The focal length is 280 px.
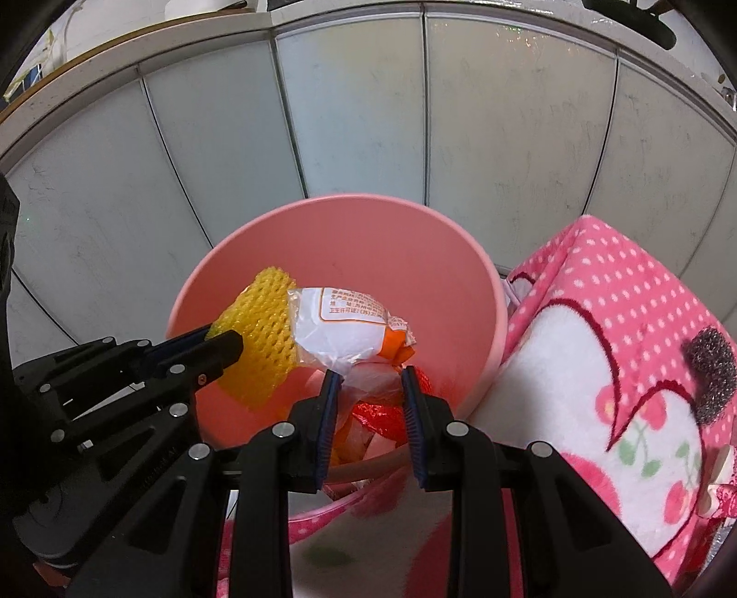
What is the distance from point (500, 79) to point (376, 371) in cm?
59.1

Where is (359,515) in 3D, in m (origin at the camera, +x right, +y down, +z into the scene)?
(-0.004, 0.087, 0.092)

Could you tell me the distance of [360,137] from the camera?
2.016ft

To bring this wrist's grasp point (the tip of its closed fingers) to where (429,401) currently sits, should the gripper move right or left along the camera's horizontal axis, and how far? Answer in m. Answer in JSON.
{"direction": "right", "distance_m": 0.020}

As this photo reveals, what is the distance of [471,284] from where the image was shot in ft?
0.601

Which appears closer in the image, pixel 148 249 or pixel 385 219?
pixel 385 219

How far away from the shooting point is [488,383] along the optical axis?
0.394 feet

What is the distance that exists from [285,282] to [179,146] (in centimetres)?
48.4

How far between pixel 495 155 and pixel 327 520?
0.676 meters

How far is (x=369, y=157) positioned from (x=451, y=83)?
288 millimetres

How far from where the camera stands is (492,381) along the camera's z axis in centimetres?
12.1

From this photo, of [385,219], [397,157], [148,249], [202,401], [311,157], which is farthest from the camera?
[311,157]

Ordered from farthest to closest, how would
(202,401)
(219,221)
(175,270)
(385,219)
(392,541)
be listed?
(219,221), (175,270), (385,219), (202,401), (392,541)

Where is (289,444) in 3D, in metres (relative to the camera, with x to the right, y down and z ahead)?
(-0.023, 0.040, 0.072)

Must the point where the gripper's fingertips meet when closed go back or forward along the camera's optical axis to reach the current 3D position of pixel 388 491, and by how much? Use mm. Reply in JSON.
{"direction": "back", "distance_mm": 32}

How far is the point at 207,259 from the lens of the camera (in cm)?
19.9

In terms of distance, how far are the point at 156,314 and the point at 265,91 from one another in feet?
1.896

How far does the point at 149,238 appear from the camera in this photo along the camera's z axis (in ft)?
1.331

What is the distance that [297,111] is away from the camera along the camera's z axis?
1.989 feet

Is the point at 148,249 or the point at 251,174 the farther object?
the point at 251,174

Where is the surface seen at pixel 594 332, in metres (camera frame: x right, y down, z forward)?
(0.138, 0.018, 0.133)

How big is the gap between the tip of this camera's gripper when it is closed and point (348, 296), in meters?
0.041

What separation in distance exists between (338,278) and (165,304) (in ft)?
1.436

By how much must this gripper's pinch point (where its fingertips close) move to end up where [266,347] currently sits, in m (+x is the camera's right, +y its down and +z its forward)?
(-0.059, -0.012, 0.021)

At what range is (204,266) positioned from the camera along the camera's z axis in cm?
19.6

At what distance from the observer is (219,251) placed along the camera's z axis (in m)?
0.206

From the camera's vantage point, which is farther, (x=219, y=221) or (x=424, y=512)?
(x=219, y=221)
